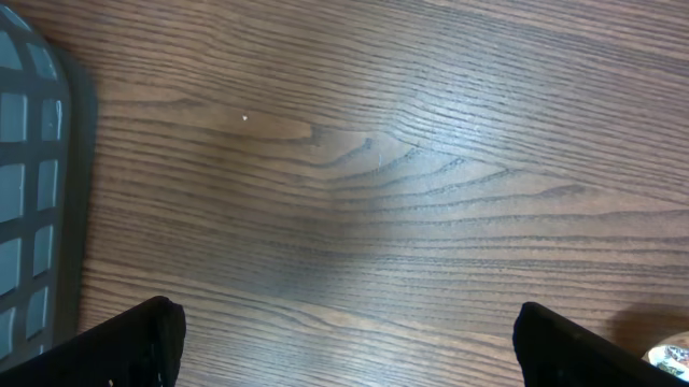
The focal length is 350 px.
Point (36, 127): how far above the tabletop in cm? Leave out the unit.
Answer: 6.2
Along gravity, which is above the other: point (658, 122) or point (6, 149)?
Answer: point (6, 149)
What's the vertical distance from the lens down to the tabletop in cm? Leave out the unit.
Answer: 23.4
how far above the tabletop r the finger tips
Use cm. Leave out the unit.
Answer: 14.5
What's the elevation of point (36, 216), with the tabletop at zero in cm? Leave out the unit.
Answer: 6.1
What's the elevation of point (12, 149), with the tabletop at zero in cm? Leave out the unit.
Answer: 7.6
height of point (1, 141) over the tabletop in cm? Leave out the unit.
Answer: 8.1
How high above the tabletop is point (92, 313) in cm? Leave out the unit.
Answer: 0.0
